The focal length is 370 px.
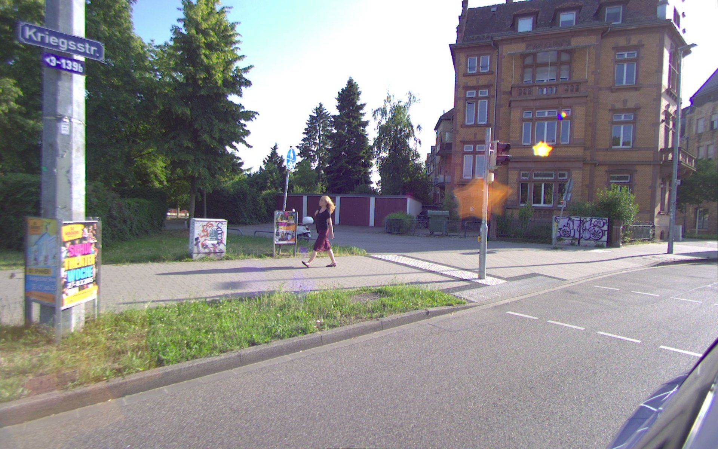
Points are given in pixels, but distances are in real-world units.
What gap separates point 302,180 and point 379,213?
1264cm

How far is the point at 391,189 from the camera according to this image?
145 ft

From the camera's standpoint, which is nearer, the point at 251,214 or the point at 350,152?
the point at 251,214

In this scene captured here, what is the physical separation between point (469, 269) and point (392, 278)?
267cm

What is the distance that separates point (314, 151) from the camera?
232 feet

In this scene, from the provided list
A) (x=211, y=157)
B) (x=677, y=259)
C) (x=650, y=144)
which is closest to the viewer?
(x=677, y=259)

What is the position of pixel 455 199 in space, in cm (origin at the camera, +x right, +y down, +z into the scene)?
(723, -139, 2642)

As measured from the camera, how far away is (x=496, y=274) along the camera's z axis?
9.29 meters

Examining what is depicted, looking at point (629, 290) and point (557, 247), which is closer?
point (629, 290)

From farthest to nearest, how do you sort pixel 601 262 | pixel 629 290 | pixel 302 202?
pixel 302 202 → pixel 601 262 → pixel 629 290

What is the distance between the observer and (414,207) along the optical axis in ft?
96.2

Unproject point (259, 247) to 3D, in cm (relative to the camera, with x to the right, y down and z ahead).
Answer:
(-306, 85, 1195)

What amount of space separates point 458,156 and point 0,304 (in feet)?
82.8

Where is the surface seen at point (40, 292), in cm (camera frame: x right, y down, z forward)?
(-337, 75, 398)

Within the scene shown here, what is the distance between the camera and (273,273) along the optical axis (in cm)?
781

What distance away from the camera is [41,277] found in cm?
395

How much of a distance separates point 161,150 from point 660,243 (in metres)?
25.5

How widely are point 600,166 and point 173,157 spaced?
2442cm

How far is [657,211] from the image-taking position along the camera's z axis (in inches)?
885

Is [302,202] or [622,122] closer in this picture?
[622,122]

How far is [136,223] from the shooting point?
46.3ft

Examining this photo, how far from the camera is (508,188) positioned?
2471cm

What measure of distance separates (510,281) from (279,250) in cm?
660
